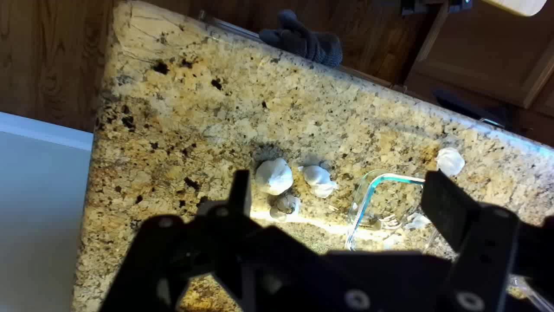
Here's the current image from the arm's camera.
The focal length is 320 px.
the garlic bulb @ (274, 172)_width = 58 millimetres.
